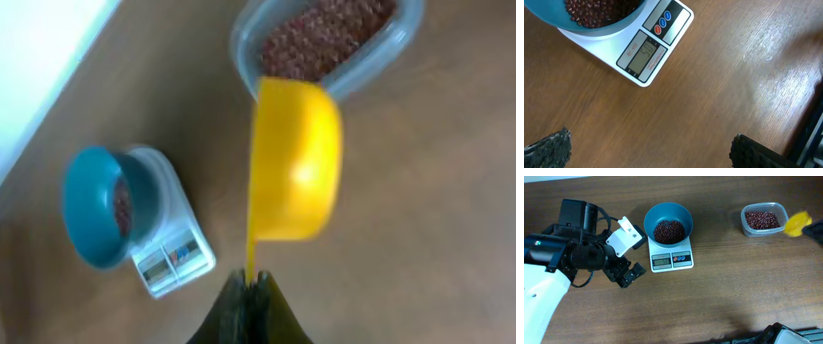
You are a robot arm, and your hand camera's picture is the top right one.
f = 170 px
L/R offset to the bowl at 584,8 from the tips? left: 10.2 centimeters
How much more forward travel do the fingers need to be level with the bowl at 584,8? 20.2 centimeters
